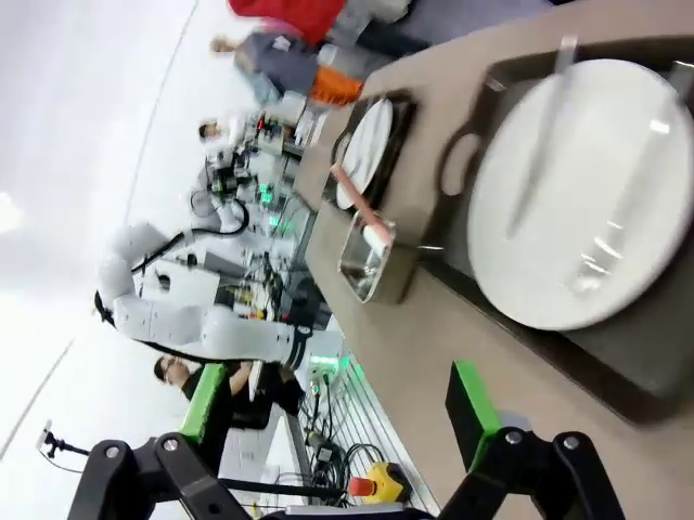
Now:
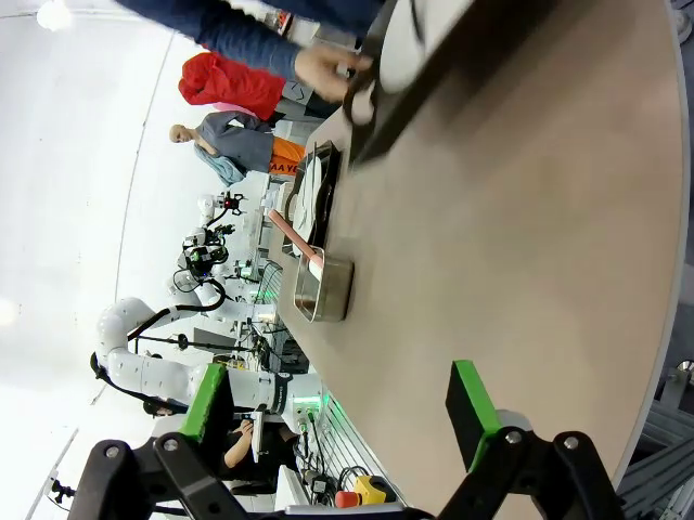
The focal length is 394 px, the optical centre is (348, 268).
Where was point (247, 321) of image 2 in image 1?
[264, 255]
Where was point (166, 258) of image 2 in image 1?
[187, 170]
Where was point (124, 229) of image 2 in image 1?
[147, 136]
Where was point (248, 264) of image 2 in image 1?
[269, 191]
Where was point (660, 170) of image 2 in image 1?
out of view
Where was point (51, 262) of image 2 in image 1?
[68, 164]
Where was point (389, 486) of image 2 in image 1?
[405, 477]
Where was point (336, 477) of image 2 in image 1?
[344, 448]
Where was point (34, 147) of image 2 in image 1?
[64, 47]
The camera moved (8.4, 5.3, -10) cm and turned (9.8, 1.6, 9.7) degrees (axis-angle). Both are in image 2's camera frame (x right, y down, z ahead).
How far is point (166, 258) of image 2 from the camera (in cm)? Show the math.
Match in image 1: (187, 170)
Lens distortion: too large to triangulate
Estimated depth ≈ 417.9 cm
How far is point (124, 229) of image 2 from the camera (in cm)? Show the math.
Match in image 1: (147, 136)
Lens distortion: too large to triangulate
Estimated depth ≈ 395.1 cm
